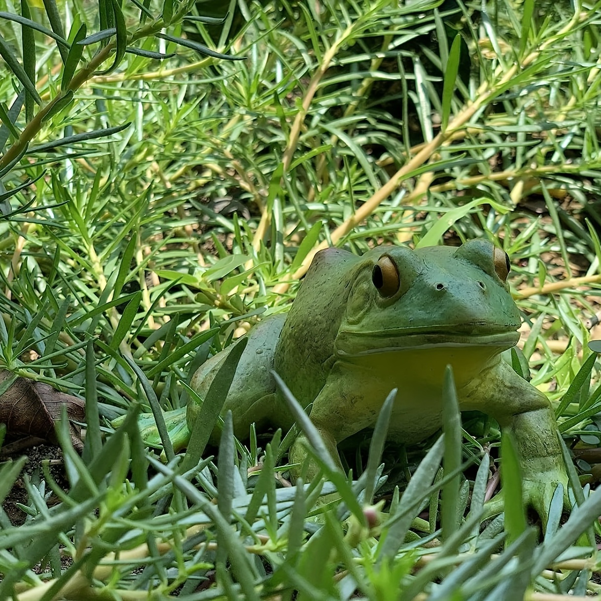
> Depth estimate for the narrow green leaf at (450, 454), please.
about 30.5cm
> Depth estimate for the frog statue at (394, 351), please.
about 44.7cm
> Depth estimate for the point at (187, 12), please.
about 38.4cm
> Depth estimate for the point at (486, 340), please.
about 43.0cm
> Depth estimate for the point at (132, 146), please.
about 64.5cm
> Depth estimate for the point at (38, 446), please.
about 51.6cm
